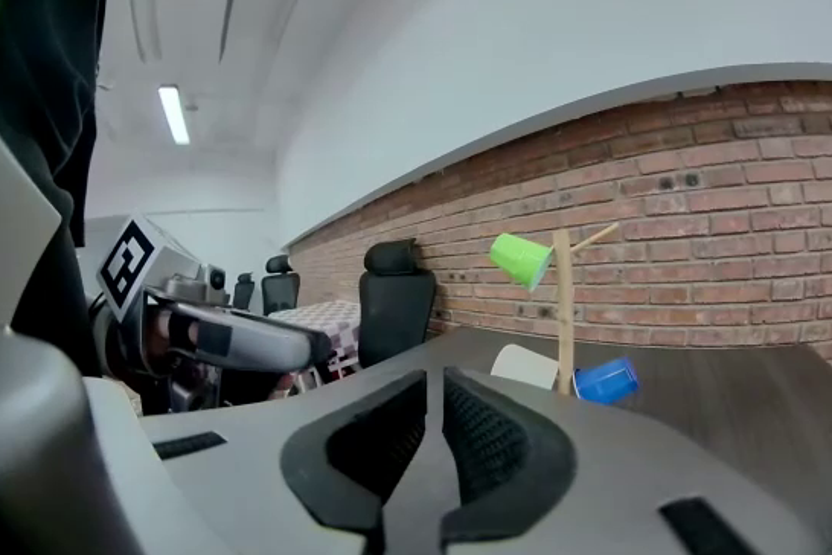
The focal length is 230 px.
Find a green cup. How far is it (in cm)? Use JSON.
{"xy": [518, 258], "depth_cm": 30.8}
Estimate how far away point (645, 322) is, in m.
0.511
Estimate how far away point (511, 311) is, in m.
0.824
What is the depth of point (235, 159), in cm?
300.9
